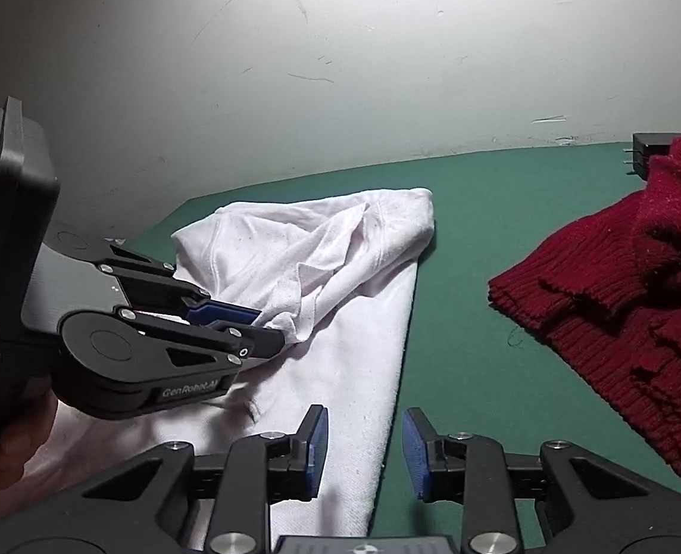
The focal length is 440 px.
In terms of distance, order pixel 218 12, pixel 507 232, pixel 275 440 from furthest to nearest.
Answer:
pixel 218 12 > pixel 507 232 > pixel 275 440

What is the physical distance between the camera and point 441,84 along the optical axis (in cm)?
49.5

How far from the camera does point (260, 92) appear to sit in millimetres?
563

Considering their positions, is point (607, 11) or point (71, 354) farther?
point (607, 11)

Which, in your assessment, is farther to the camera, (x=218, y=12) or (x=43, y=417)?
(x=218, y=12)

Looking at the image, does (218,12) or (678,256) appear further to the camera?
(218,12)

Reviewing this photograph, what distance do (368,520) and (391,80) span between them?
1.615 feet

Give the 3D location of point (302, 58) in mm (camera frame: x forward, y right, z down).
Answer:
(522, -51, -281)

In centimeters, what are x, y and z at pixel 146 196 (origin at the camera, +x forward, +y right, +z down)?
(71.7, -33.9, -14.4)

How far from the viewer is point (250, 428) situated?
0.22 metres

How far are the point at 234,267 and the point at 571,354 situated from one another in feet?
0.81

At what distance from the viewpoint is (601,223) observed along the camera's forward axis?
0.28 metres

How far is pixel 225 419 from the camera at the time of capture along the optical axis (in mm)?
232

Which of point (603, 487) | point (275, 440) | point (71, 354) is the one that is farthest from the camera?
point (71, 354)

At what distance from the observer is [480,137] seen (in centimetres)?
52.0

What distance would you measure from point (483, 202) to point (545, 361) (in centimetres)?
21.2

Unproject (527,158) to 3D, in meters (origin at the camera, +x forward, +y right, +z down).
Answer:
(0.463, 0.210, -0.138)

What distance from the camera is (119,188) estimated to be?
0.72 meters

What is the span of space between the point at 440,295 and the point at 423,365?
0.213 ft

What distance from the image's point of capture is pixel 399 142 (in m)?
0.55

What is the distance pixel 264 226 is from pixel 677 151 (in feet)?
1.15

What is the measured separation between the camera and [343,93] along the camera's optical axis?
536mm

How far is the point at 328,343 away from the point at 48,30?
0.77m
